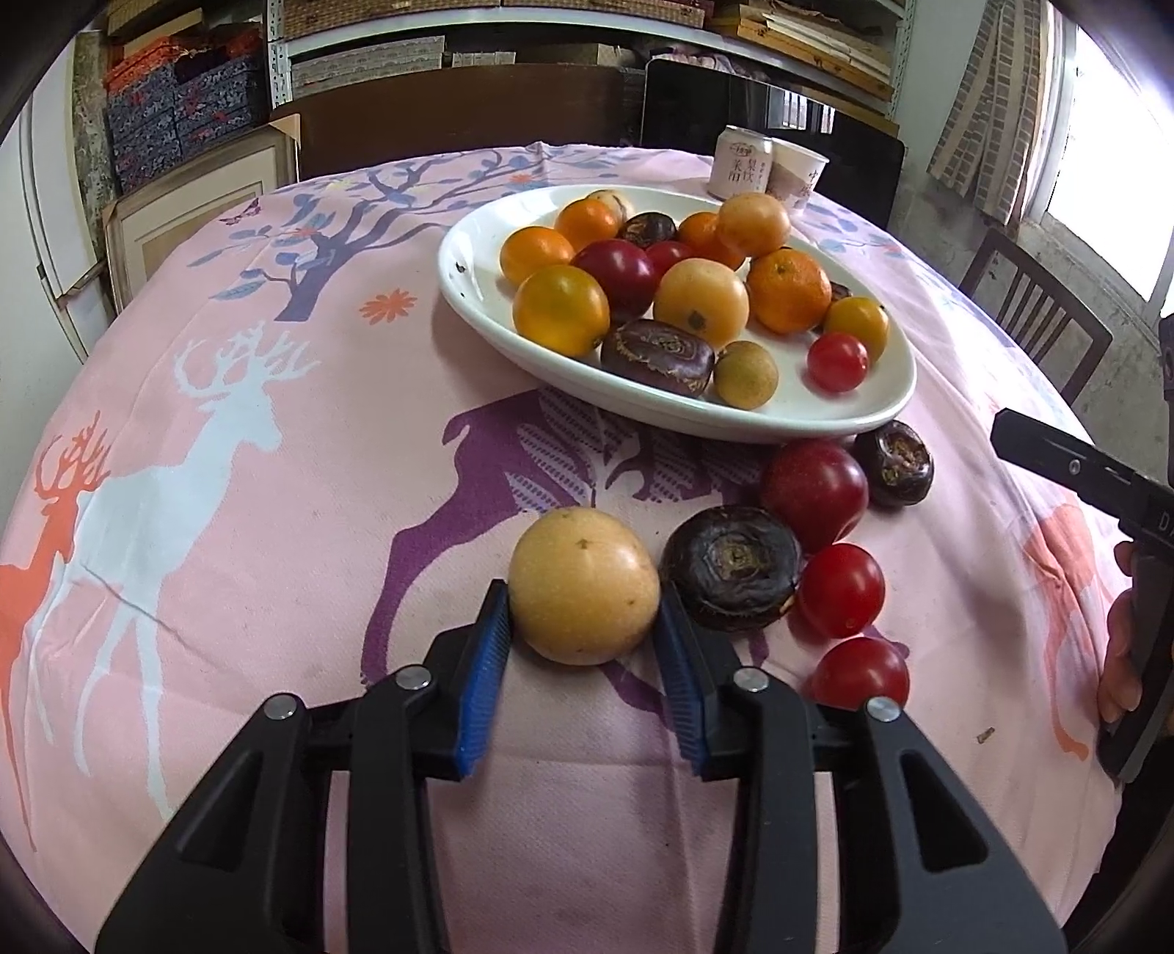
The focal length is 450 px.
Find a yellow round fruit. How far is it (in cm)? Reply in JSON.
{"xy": [585, 584], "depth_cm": 9.9}
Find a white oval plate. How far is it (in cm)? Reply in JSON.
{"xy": [462, 260], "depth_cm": 20.4}
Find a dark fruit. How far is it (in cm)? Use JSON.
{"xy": [731, 561], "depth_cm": 12.1}
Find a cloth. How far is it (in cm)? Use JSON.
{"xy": [291, 472], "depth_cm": 14.7}
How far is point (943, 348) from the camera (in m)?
0.255
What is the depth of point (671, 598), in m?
0.110
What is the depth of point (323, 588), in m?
0.123
